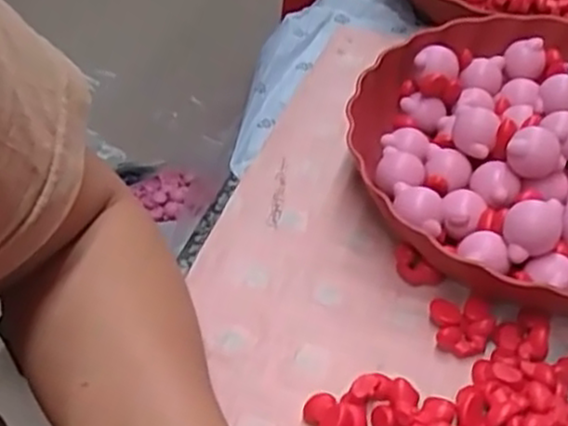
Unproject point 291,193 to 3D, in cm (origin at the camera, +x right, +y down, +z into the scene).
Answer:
(0.5, -1.2, 45.8)

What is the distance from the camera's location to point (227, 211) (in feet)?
1.469

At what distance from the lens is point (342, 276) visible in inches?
16.18

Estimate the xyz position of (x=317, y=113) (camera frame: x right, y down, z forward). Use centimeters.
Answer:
(2.4, -7.0, 52.0)

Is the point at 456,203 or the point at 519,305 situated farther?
the point at 456,203

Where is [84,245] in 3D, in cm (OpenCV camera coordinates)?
(-9.4, 1.5, 35.0)

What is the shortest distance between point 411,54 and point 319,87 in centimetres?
9.3

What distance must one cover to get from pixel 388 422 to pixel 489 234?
0.119 metres

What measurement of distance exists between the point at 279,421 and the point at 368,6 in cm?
38.8

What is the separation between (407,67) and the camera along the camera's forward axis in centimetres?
47.3

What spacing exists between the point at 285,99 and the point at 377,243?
0.160 meters

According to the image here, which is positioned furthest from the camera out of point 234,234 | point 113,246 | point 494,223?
point 234,234

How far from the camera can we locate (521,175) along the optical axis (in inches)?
16.49

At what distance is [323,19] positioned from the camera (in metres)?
0.599

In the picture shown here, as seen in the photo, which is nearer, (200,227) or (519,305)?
(519,305)

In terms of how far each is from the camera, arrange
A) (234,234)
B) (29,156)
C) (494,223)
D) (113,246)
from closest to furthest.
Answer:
(29,156) < (113,246) < (494,223) < (234,234)

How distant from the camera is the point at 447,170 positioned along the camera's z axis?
1.454 feet

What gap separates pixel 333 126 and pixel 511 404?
23.8cm

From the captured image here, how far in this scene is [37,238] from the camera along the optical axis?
1.020 feet

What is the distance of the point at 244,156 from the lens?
486 millimetres

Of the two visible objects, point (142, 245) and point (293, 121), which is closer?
point (142, 245)

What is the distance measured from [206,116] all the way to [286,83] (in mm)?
820

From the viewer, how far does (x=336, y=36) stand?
58.2 centimetres
